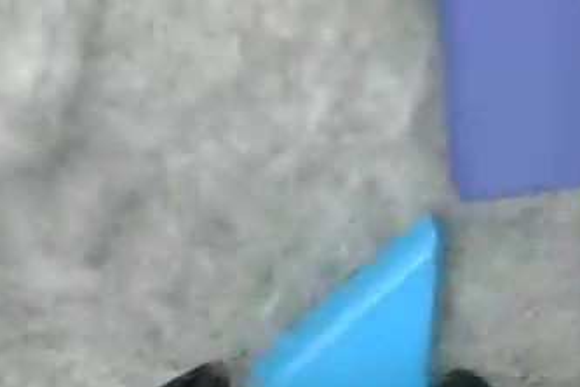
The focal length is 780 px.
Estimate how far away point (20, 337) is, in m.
0.11
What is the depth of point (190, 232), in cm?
10.6
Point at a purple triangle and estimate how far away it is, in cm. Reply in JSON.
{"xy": [577, 56], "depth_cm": 9.1}
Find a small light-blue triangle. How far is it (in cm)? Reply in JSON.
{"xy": [359, 361], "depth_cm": 11.0}
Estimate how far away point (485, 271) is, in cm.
11.0
